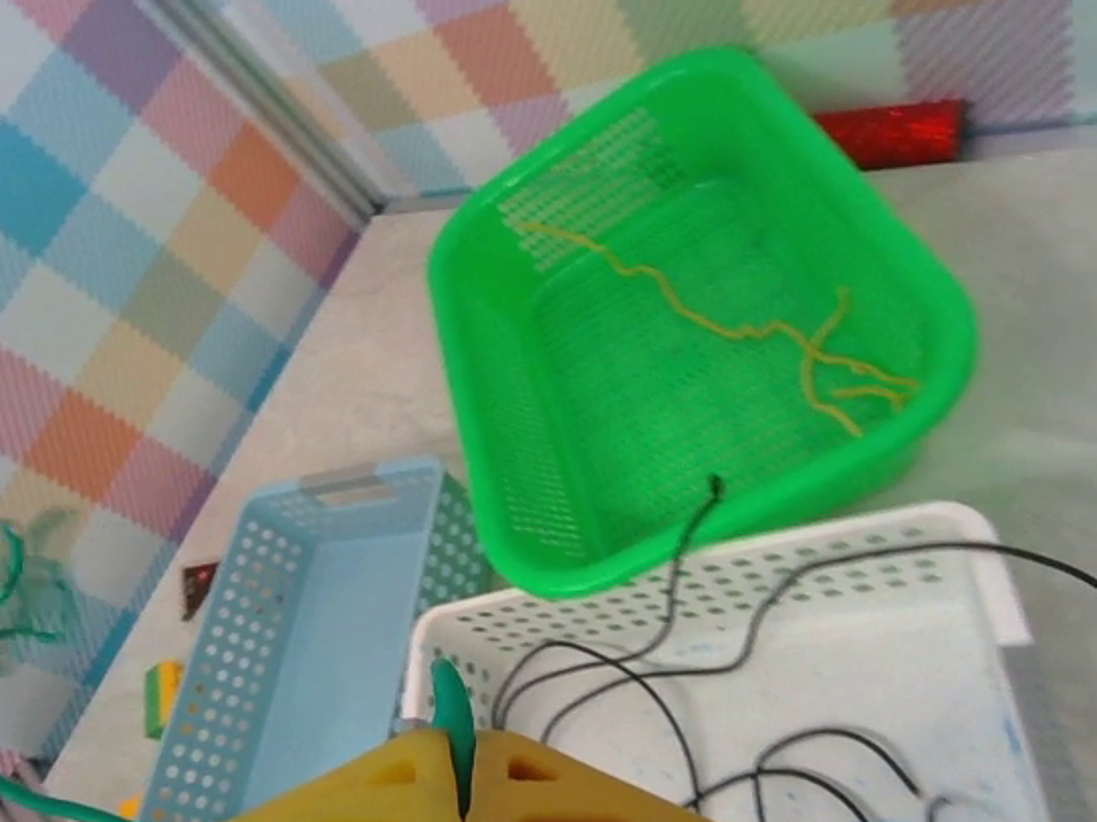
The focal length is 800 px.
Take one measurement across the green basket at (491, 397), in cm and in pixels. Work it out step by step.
Actual size ≈ 26.8 cm
Edge pixels: (471, 486), (878, 193)
Size in pixels = sqrt((878 - 471)^2 + (486 - 193)^2) = 501 px
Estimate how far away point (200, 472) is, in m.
0.90
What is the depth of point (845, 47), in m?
0.52
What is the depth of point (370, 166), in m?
0.92
